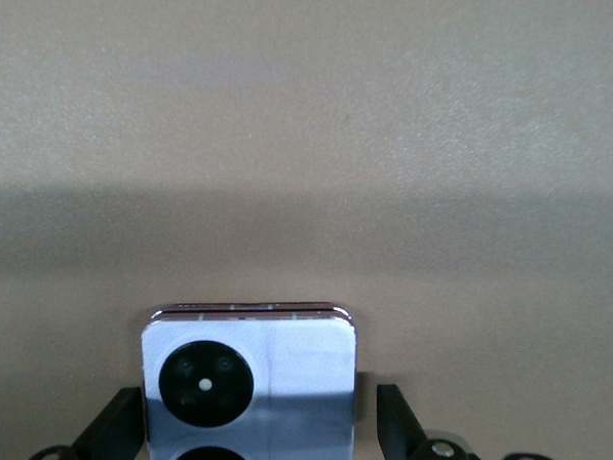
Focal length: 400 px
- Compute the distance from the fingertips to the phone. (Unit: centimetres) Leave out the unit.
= 3.5
